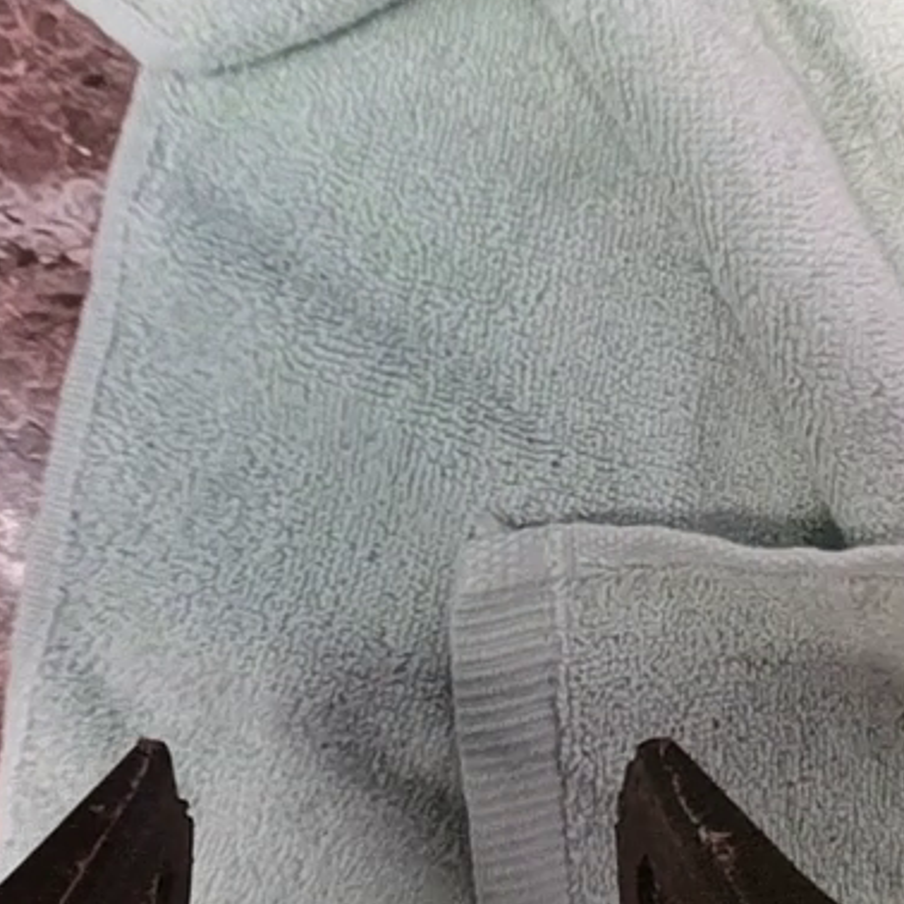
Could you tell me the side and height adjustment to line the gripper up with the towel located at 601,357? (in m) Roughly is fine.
0.03 metres right / 0.03 metres up
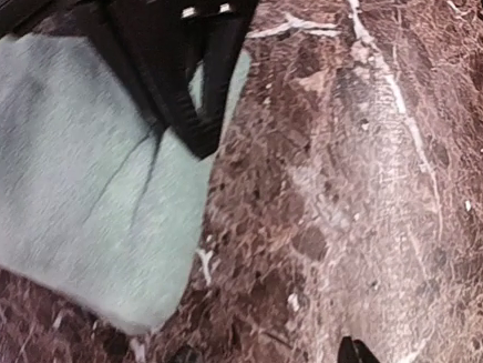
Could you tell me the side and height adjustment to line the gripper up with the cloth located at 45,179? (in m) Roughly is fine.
0.11 metres left / 0.01 metres up
